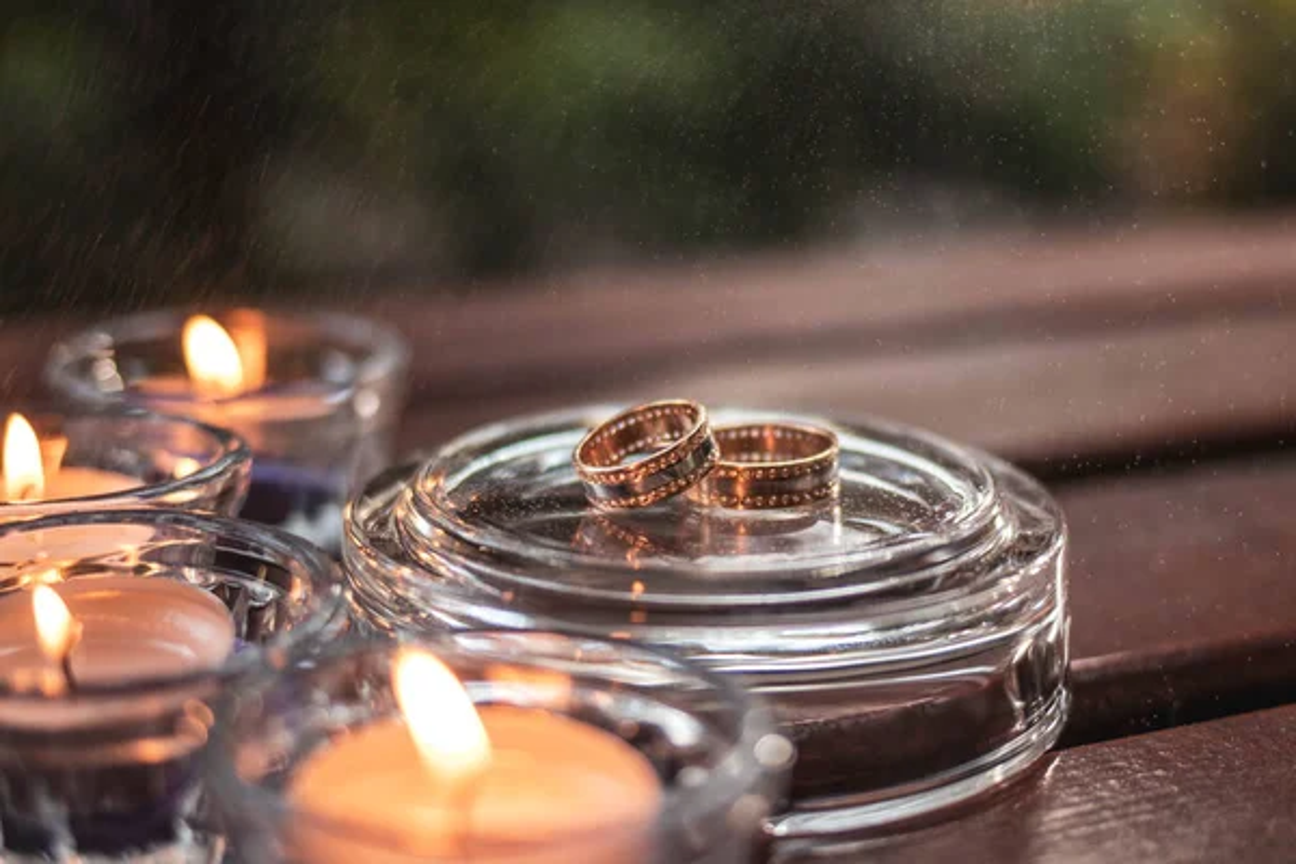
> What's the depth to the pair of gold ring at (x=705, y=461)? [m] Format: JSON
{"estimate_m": 0.387}
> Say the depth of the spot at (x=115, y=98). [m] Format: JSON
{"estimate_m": 0.509}
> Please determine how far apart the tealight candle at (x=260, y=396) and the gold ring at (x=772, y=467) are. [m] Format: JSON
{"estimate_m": 0.131}
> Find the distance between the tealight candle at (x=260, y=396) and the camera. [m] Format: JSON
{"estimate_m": 0.481}
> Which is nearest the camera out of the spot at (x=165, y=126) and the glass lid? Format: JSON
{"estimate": "glass lid"}
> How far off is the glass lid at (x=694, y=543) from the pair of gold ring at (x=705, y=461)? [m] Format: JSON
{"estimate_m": 0.019}
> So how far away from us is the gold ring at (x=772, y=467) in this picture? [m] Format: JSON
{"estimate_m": 0.383}
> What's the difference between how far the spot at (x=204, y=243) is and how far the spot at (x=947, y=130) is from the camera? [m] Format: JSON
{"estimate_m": 0.098}
